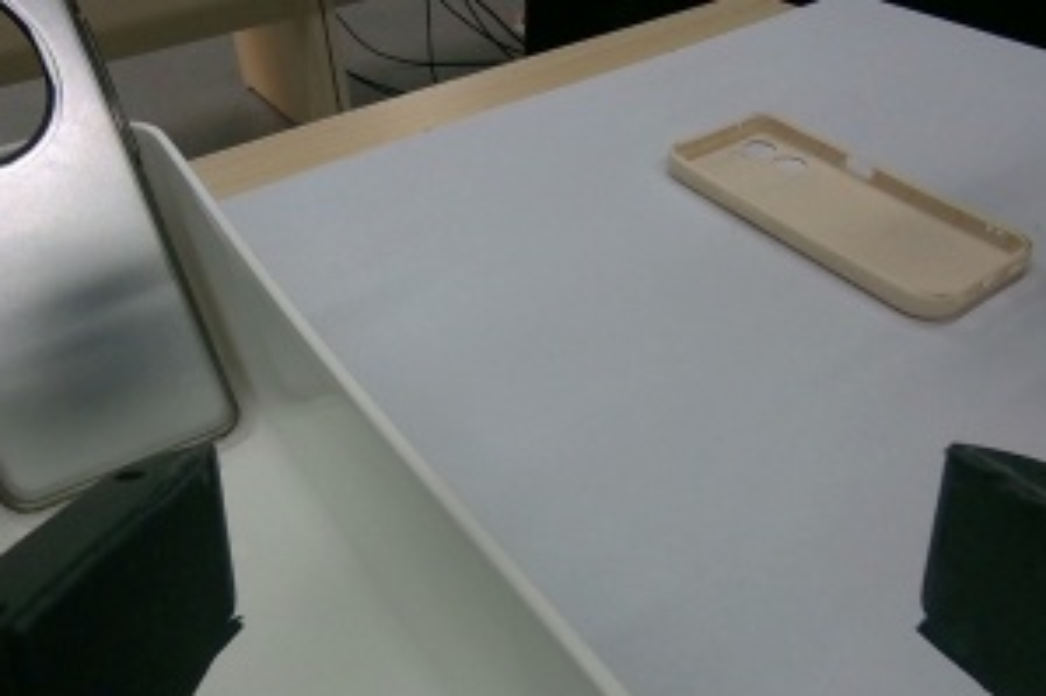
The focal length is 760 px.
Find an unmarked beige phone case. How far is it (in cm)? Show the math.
Location: (932, 257)
Opposite edges: (688, 142), (997, 289)
Apparent size = √((997 − 688)² + (289 − 142)²) = 342 px
Real size ≈ 17.2 cm
Distance from the camera = focal length × real size / apparent size = 760 × 17.2 / 342 = 38.2 cm
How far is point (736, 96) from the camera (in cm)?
47.5
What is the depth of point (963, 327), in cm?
31.6
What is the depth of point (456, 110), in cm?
51.1
